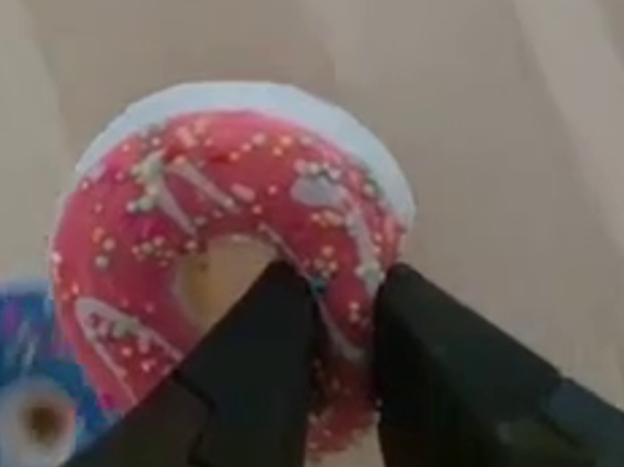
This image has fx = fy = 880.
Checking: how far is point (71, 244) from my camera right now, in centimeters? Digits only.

10.4

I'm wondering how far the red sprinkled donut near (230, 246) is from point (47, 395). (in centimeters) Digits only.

6.3

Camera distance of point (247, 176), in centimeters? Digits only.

9.7

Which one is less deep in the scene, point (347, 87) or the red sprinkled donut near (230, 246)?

red sprinkled donut near (230, 246)

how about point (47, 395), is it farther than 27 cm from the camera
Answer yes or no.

no

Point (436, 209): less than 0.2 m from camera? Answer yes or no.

yes

